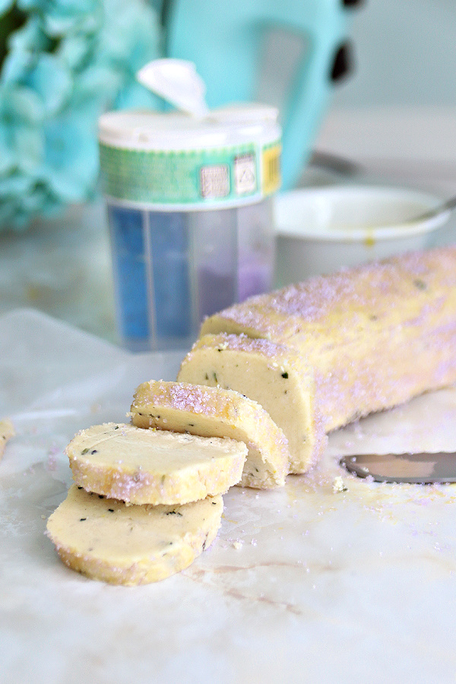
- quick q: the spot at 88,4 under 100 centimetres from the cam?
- Yes.
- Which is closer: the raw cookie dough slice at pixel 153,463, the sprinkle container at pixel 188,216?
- The raw cookie dough slice.
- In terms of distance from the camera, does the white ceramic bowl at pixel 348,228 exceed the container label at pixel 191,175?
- Yes.
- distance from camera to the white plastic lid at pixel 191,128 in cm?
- About 42.4 centimetres.
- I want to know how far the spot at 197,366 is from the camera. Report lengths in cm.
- About 39.2 centimetres.
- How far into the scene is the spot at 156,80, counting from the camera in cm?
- About 44.4 centimetres.
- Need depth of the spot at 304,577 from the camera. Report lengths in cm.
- About 34.3 centimetres.
